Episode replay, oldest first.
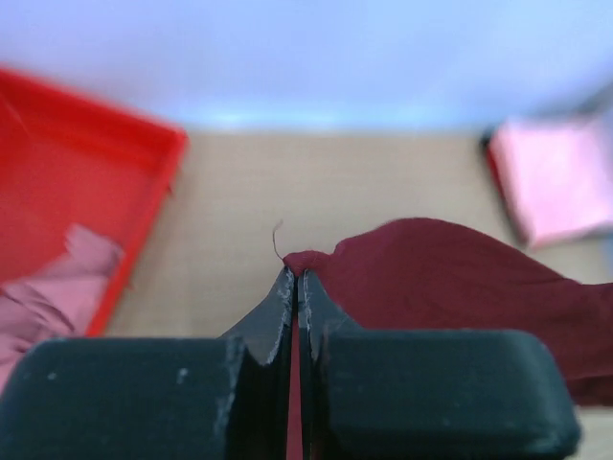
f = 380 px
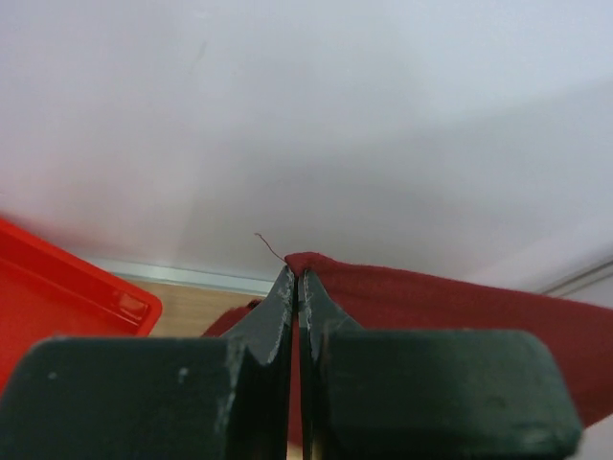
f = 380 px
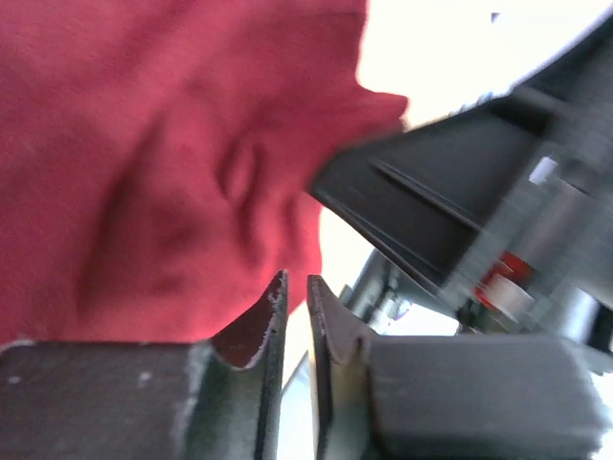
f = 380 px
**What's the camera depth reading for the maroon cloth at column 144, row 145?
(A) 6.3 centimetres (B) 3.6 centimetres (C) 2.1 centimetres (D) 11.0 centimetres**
D

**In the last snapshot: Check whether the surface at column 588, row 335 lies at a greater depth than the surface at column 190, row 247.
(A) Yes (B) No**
A

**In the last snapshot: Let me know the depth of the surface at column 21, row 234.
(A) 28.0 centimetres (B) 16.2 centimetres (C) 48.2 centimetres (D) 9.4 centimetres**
D

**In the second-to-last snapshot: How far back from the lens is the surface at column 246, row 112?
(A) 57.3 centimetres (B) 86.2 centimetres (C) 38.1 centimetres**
C

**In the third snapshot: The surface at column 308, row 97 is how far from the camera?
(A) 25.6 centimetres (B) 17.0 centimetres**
B

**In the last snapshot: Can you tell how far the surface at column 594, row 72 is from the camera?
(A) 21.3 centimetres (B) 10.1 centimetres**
B

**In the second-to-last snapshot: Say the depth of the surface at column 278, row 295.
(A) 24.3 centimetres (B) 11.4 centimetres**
B

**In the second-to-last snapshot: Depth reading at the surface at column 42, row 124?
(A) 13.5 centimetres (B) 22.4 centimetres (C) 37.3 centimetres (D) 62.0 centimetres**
C

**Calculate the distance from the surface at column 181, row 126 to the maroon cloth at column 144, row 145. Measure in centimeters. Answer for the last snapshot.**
1.4 centimetres

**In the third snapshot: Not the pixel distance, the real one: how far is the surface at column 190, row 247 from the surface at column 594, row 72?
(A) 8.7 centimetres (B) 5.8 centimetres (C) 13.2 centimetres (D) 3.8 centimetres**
C

